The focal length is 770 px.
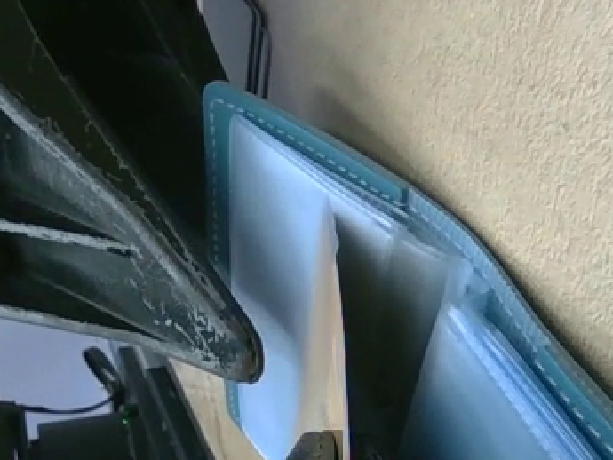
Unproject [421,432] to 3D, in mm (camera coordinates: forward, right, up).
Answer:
(128, 20, -34)

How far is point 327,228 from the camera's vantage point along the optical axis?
141 mm

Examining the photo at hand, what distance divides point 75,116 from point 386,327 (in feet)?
0.249

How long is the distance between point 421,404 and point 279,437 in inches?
2.75

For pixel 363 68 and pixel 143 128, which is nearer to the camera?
pixel 363 68

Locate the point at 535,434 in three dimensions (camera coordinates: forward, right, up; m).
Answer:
(0.098, 0.030, -0.027)

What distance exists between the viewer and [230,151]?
0.561 feet

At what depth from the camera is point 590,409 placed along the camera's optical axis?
0.092 metres

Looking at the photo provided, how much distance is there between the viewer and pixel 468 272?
4.50 inches

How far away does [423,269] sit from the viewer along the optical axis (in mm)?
121

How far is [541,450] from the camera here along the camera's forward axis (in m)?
0.098

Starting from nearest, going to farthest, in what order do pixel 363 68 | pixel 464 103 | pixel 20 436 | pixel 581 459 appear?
pixel 581 459 → pixel 464 103 → pixel 363 68 → pixel 20 436

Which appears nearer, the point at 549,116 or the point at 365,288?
the point at 549,116

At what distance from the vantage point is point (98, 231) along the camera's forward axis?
169mm

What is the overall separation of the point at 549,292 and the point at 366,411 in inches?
1.98

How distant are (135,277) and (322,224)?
0.160 ft

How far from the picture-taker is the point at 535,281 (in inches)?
4.29

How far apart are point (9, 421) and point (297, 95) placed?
0.326m

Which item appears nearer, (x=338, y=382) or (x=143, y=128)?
(x=338, y=382)

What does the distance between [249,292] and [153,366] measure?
13.17 inches

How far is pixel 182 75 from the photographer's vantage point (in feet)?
0.592

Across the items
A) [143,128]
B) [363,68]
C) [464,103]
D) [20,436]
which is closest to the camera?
[464,103]

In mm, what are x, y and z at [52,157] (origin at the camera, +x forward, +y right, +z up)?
(169, -53, 15)
